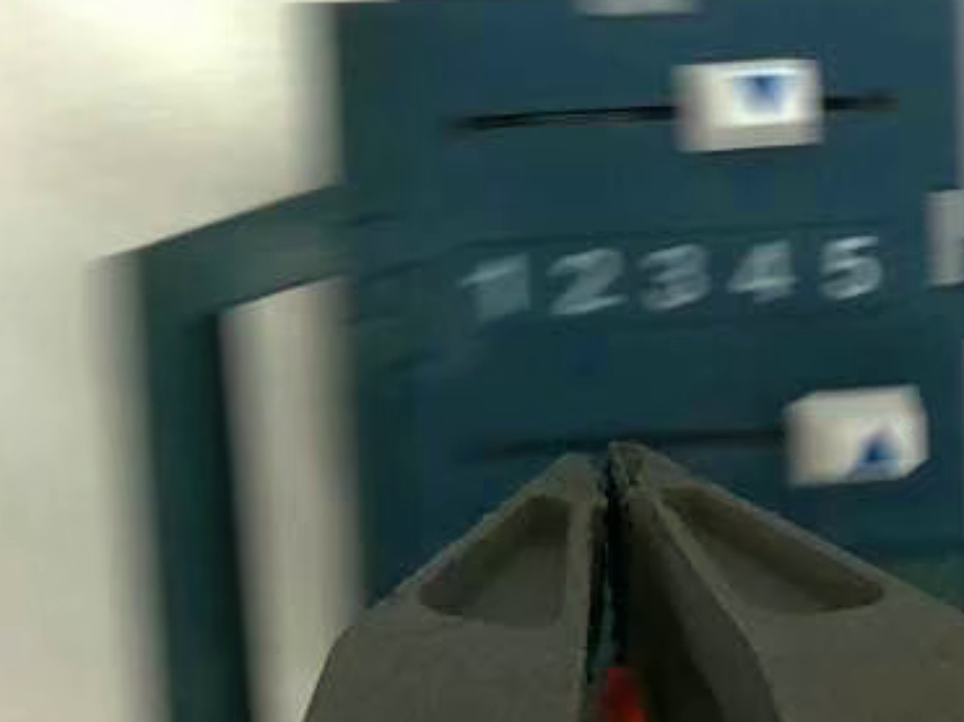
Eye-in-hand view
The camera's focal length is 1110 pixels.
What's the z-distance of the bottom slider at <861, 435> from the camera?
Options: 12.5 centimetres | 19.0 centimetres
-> 19.0 centimetres
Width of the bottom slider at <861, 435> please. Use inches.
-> 0.7 inches.
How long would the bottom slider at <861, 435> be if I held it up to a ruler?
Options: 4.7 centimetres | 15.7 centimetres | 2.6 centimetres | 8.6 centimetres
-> 2.6 centimetres
